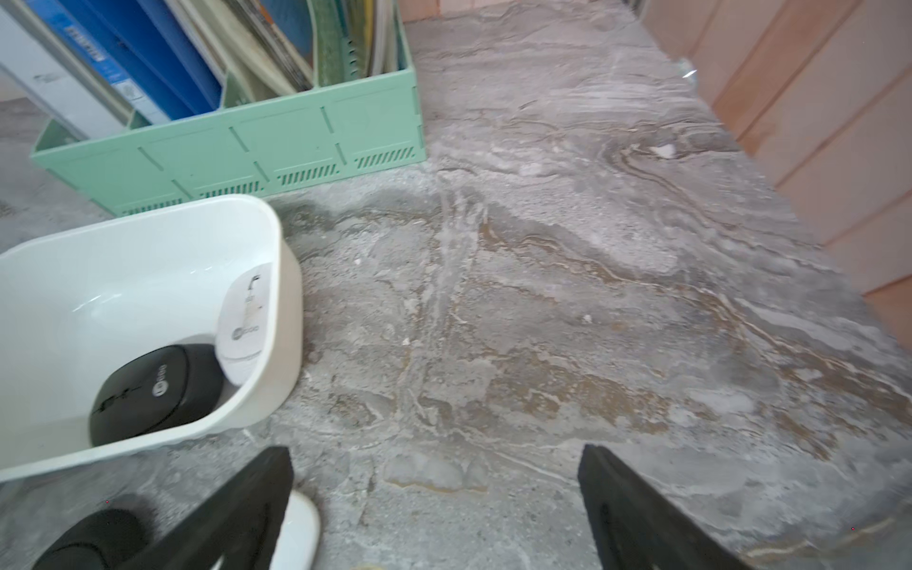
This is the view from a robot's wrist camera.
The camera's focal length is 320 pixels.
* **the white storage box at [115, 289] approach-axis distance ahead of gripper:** 0.198 metres.
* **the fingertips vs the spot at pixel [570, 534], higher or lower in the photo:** Higher.
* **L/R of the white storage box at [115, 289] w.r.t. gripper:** Left.
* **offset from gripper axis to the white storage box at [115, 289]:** Left by 0.304 metres, down by 0.053 metres.
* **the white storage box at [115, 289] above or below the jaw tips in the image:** Above.
